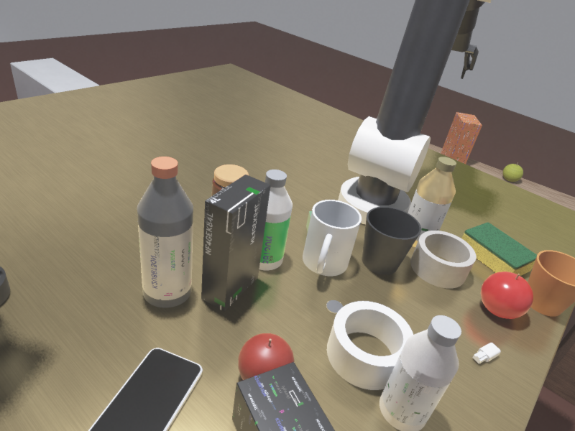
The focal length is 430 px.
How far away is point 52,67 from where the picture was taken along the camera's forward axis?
2052 mm

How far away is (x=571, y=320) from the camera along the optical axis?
1.995 metres

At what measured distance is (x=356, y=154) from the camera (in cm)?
79.4

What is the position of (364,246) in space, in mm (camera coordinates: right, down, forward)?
(128, 52, 727)

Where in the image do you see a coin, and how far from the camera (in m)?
(333, 306), 0.646 m

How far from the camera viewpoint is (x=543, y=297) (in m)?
0.684

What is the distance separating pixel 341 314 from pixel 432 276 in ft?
0.725

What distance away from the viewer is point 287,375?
46.0cm

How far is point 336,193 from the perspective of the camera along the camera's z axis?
3.011 feet

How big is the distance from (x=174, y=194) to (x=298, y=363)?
0.266m

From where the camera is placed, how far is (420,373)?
44.7 cm

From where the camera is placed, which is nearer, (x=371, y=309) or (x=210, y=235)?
(x=210, y=235)

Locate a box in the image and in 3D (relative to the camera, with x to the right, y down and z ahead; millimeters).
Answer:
(233, 240), at (-68, 31, 543)

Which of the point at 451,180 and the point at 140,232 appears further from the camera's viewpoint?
the point at 451,180

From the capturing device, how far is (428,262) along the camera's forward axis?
2.328 ft

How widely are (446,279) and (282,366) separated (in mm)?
362

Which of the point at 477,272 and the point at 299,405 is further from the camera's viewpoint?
the point at 477,272

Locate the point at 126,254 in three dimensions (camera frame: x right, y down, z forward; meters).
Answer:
(-0.252, 0.061, 0.677)

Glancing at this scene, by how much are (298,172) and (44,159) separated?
20.55 inches

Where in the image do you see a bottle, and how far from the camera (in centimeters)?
[421,375], 44.7 centimeters
